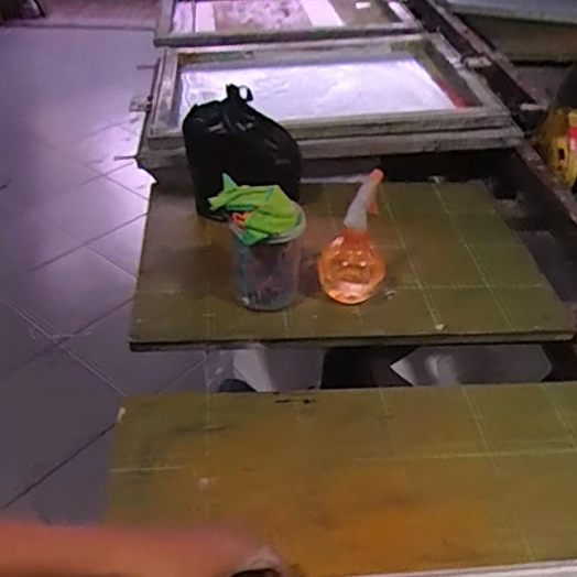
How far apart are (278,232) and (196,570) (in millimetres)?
406

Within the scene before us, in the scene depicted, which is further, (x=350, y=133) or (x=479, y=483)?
(x=350, y=133)

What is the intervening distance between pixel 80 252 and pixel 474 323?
1.771 metres

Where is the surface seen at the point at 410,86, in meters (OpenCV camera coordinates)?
(0.250, -0.415, 1.269)

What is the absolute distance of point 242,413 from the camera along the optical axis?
687 mm

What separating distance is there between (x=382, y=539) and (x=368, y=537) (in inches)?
0.53

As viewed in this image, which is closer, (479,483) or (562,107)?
(479,483)

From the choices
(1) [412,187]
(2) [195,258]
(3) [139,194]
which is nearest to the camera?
(2) [195,258]

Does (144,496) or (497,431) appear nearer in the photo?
(144,496)

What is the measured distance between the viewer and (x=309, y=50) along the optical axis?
1.384 meters

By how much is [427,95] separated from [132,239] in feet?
5.114

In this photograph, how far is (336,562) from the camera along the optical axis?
565mm

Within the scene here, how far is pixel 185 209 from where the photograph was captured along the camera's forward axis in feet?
3.294

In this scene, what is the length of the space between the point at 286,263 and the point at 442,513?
0.341m

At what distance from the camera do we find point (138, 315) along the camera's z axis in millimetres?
820

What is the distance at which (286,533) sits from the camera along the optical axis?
1.910 ft

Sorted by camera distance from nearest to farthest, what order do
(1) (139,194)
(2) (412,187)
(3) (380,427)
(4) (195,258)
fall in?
(3) (380,427) → (4) (195,258) → (2) (412,187) → (1) (139,194)

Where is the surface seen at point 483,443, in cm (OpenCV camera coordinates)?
(21.2, 16.7, 66.8)

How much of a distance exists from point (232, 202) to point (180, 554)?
0.432 m

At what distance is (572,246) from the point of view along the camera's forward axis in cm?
94.9

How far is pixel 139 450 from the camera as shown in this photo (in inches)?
25.46

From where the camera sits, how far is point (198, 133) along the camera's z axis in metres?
0.906

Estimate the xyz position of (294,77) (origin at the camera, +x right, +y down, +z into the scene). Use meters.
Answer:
(0.013, -0.450, 1.318)
